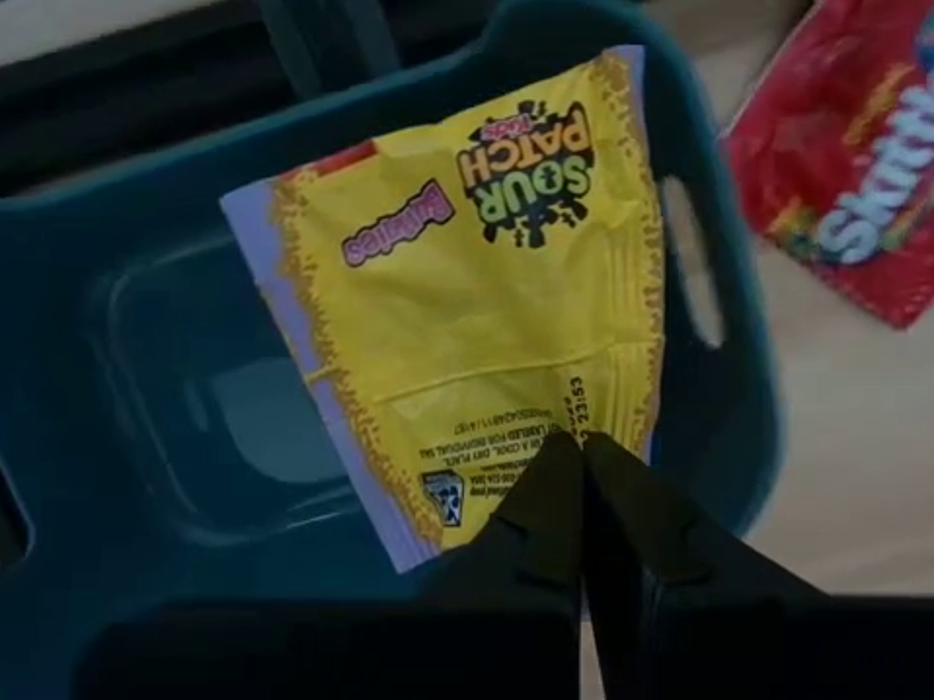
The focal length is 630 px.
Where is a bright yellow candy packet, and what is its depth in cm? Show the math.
Location: (455, 254)
Edges: (309, 385), (661, 237)
Size in pixels = sqrt((661 - 309)^2 + (385 - 237)^2) = 382 px
True size: about 6.9 cm
Depth = focal length * true size / size in pixels = 630 * 6.9 / 382 = 11.4 cm
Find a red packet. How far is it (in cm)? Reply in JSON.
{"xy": [931, 104], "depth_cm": 14.4}
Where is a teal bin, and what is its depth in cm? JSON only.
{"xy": [82, 336], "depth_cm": 15.8}
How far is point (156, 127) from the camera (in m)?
0.14
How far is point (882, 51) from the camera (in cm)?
14.4
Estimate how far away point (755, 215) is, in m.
0.16
